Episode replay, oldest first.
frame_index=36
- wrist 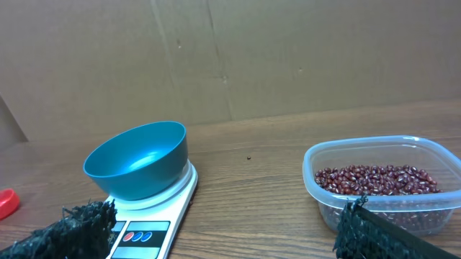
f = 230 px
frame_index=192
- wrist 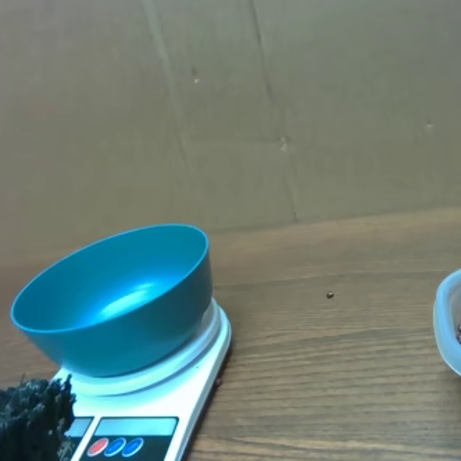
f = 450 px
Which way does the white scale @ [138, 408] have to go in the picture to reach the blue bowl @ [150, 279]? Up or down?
up
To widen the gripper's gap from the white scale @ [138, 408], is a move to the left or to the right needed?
right
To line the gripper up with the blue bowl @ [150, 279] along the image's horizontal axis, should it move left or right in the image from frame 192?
left
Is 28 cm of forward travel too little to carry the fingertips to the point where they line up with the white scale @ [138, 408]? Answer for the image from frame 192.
No
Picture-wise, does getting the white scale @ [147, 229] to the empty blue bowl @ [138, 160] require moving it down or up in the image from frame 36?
up
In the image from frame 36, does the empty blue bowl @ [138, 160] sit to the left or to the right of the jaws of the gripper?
left
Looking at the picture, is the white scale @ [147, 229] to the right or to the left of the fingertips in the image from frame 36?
left
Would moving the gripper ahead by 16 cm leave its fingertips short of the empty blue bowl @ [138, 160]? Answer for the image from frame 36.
Yes
